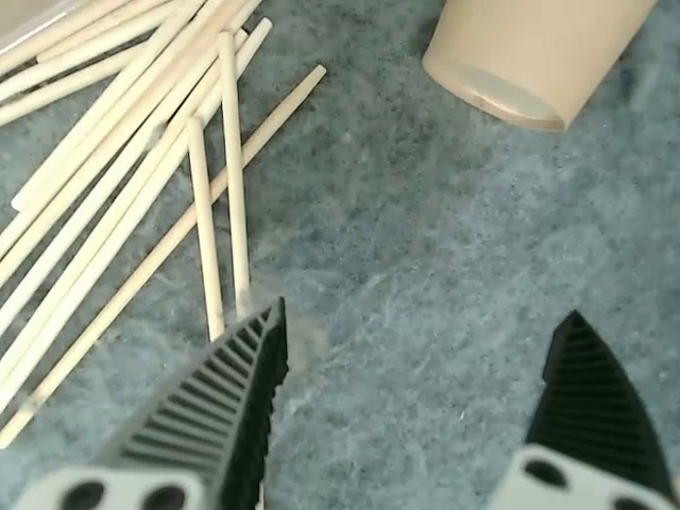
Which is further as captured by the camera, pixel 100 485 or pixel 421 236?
pixel 421 236

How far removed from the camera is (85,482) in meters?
0.072

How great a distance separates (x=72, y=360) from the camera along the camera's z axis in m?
0.173

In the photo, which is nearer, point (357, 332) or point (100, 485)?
point (100, 485)

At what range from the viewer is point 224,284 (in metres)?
0.174

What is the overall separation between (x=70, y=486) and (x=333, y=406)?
11.8cm

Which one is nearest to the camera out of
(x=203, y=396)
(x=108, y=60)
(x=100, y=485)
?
(x=100, y=485)

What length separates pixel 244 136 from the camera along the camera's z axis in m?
0.167

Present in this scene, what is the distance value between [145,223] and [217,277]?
1.25 inches

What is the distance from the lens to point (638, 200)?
0.170 m

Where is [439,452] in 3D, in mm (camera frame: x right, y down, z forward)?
(38, 74, 183)

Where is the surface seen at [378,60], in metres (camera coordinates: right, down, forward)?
(0.013, -0.068, 0.164)

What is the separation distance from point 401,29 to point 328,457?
0.157 m

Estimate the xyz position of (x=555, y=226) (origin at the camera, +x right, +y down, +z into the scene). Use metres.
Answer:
(0.077, -0.011, 0.172)

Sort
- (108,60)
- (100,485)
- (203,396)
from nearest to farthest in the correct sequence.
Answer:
(100,485)
(203,396)
(108,60)

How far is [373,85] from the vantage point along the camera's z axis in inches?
6.50

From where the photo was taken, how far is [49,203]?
166 mm

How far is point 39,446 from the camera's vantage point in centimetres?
18.4

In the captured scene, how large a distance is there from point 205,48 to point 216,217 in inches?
2.21

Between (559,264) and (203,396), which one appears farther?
(559,264)

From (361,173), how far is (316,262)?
0.036 m

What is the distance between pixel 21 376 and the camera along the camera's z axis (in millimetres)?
167
